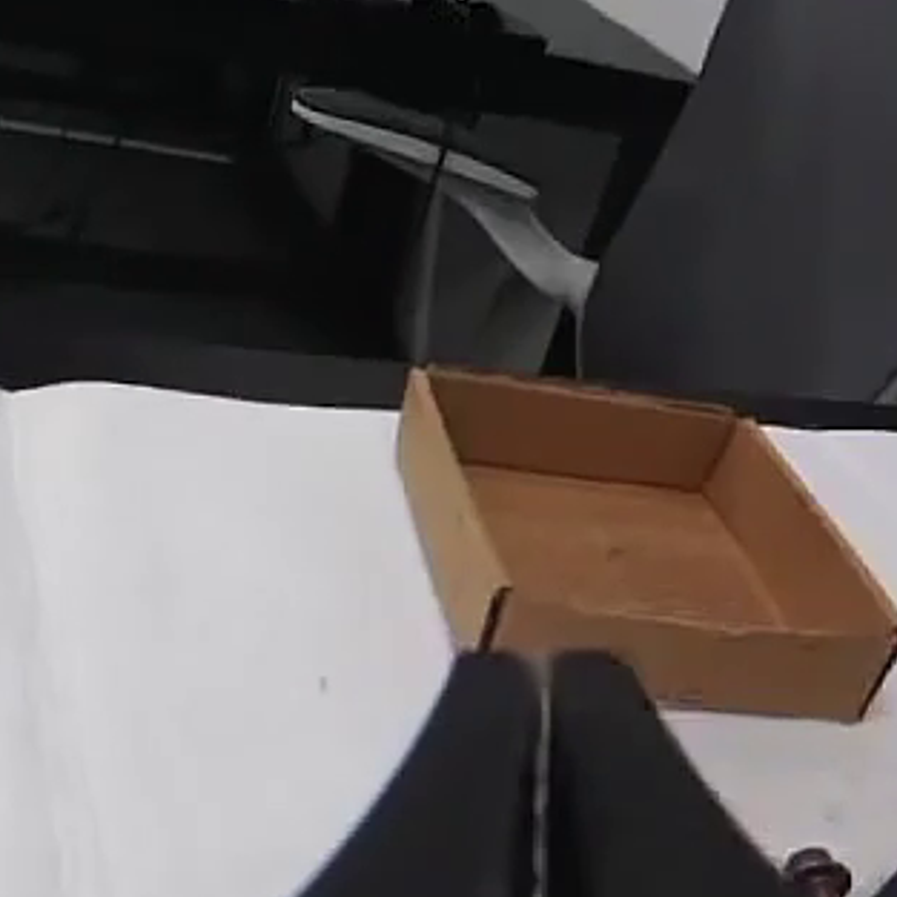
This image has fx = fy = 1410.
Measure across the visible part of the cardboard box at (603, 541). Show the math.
Real span: about 16.7 cm
Endpoints: (413, 513), (875, 583)
Span in pixels = sqrt((875 - 413)^2 + (583 - 513)^2) = 467 px
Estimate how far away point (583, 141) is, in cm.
148.6
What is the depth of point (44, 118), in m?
2.941
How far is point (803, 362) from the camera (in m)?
1.100
